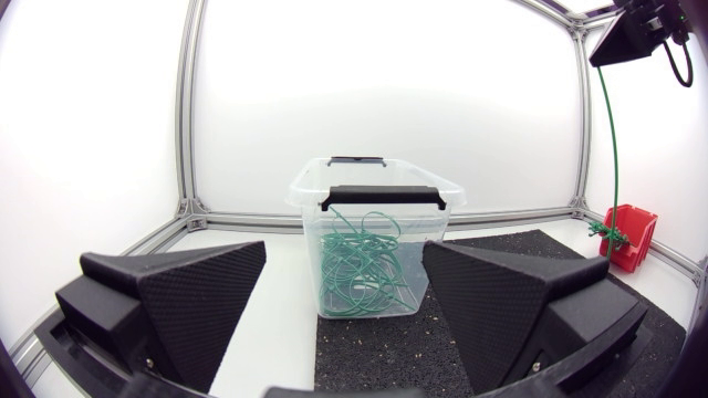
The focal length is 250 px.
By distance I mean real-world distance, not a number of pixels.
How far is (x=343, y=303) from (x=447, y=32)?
26.86 inches

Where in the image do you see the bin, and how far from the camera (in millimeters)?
[376,239], 249 millimeters

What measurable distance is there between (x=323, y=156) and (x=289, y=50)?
0.284 metres

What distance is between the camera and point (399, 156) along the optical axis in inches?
24.46

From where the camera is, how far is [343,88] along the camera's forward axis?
58.1 centimetres

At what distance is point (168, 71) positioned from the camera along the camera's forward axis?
0.462m

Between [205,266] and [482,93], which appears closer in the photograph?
[205,266]

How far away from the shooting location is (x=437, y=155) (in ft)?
2.053

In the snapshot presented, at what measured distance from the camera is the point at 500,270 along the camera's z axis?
0.052 m

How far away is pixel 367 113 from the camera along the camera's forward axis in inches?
23.48

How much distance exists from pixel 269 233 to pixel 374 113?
1.284 ft

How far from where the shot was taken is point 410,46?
0.565 m

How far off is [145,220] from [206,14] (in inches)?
22.16

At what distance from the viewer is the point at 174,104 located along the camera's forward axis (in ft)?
1.691

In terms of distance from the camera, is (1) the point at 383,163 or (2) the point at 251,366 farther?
(1) the point at 383,163

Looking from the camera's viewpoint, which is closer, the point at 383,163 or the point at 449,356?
the point at 449,356

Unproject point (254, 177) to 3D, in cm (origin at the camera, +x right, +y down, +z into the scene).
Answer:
(-22.7, -0.8, 61.3)

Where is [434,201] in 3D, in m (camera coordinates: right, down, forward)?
(0.087, 0.020, 0.229)
